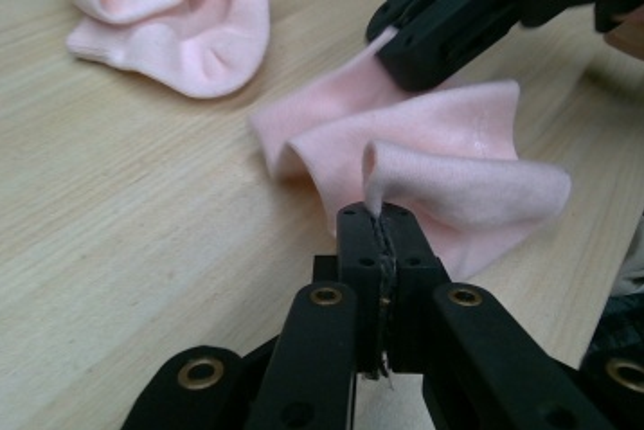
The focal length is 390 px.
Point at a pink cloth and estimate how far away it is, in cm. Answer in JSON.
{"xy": [191, 42], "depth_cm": 15.4}
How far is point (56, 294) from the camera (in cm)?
10.5
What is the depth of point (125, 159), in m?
0.129
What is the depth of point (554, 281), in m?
0.142
